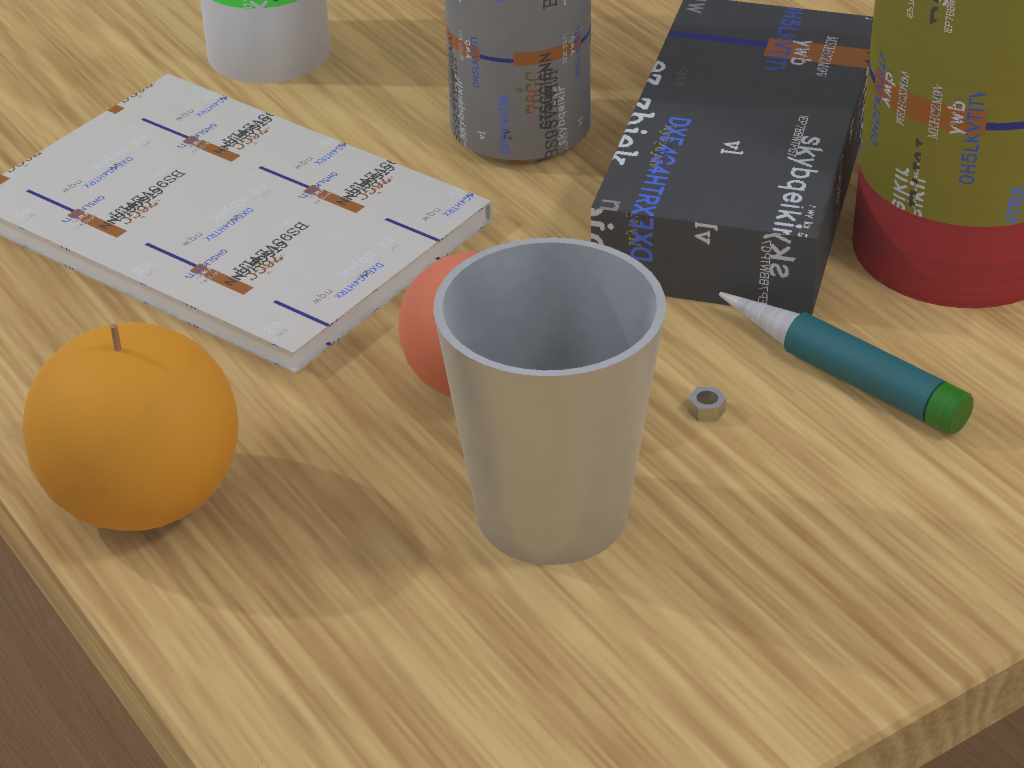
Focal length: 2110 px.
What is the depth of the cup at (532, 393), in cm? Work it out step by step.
True size ~ 11.3 cm
Edge pixels: (503, 552), (562, 238)
Size in pixels = sqrt((562 - 503)**2 + (552 - 238)**2) = 319 px
Distance from the camera = focal length * true size / size in pixels = 2110 * 11.3 / 319 = 74.7 cm
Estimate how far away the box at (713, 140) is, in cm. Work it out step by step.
True size ~ 9.6 cm
Edge pixels: (631, 117), (849, 178)
Size in pixels = sqrt((849 - 631)**2 + (178 - 117)**2) = 226 px
Distance from the camera = focal length * true size / size in pixels = 2110 * 9.6 / 226 = 89.6 cm
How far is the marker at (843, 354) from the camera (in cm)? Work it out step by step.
True size ~ 1.7 cm
Edge pixels: (834, 375), (853, 336)
Size in pixels = sqrt((853 - 834)**2 + (375 - 336)**2) = 43 px
Distance from the camera = focal length * true size / size in pixels = 2110 * 1.7 / 43 = 83.4 cm
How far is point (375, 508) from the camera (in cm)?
76.7
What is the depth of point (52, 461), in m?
0.72
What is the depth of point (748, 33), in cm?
95.3
